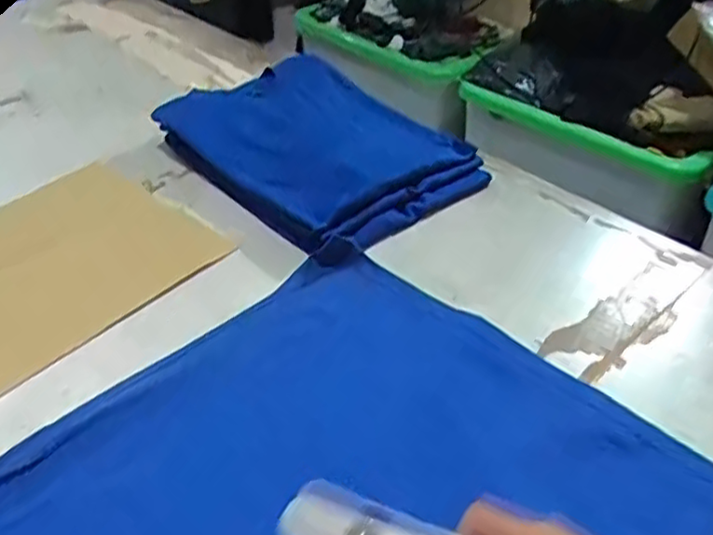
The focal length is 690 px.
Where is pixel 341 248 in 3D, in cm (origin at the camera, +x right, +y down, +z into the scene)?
(-1.5, -2.0, 71.3)

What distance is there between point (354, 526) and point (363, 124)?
24.08 inches

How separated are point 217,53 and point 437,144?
0.54 m

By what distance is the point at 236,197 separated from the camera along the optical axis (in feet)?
2.78

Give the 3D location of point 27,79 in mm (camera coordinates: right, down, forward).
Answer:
(-534, -305, 1122)

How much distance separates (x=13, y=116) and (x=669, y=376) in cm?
92.2

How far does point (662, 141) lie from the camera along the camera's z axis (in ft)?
5.58

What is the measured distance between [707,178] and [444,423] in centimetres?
145.6

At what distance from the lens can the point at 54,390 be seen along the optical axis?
62.6 cm

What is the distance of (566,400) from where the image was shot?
1.922 feet

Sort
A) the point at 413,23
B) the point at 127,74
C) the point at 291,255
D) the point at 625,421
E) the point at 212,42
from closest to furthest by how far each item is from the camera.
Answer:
the point at 625,421 → the point at 291,255 → the point at 127,74 → the point at 212,42 → the point at 413,23

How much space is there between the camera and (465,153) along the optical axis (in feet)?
2.97

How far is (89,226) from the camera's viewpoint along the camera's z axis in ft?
2.45

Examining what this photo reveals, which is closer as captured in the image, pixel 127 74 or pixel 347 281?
pixel 347 281

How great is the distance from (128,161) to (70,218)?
222 mm

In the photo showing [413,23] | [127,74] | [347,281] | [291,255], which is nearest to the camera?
[347,281]

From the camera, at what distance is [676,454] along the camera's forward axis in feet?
1.78

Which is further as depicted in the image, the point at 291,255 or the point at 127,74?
the point at 127,74

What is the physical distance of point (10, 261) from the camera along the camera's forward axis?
743mm

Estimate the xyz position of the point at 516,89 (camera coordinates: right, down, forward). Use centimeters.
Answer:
(48.2, -53.7, 208.1)

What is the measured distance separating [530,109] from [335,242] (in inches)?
59.48

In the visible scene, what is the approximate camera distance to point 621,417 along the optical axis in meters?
0.57

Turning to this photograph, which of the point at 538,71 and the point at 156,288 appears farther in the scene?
the point at 538,71
